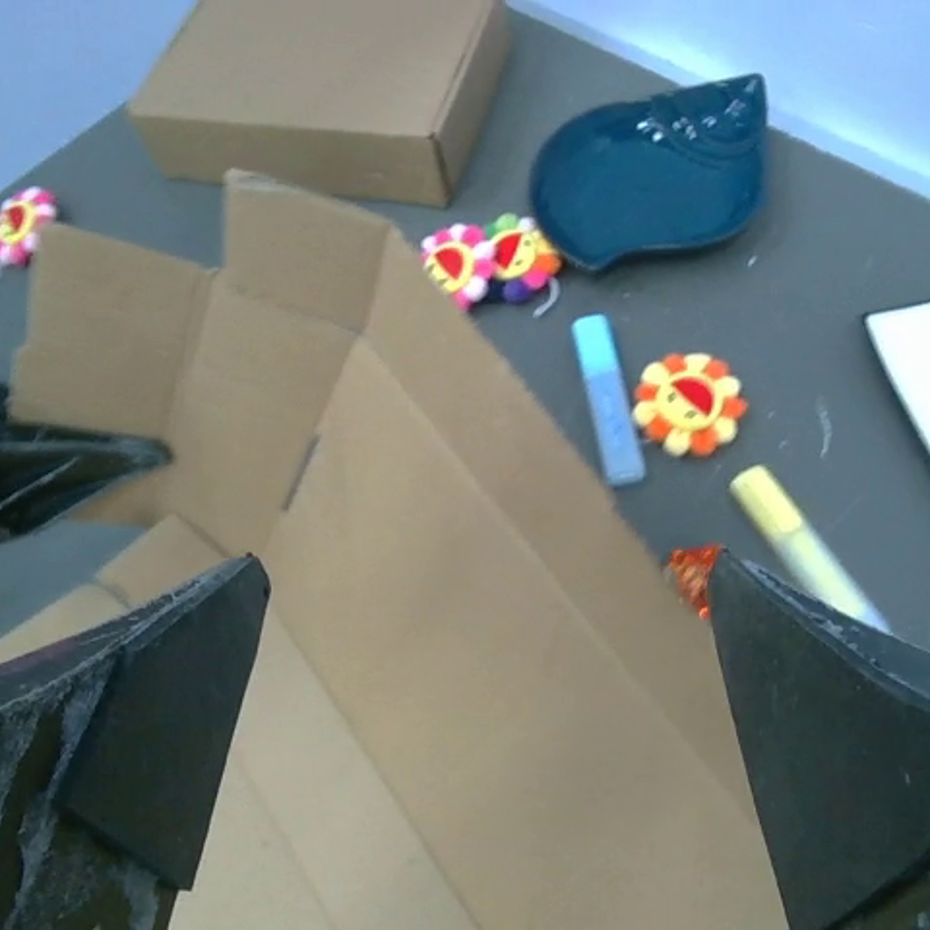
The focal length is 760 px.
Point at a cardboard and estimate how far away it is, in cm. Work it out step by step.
Position in the image: (347, 97)
Edge pixels: (130, 102), (491, 102)
Apparent size = 491 - 130 = 361 px
Physical size ≈ 28.3 cm
Depth = focal length · physical size / apparent size = 760 · 28.3 / 361 = 59.6 cm
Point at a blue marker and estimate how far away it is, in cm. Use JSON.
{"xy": [593, 338], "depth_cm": 49.1}
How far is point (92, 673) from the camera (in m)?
0.089
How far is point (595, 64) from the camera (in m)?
0.634
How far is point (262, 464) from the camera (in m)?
0.364
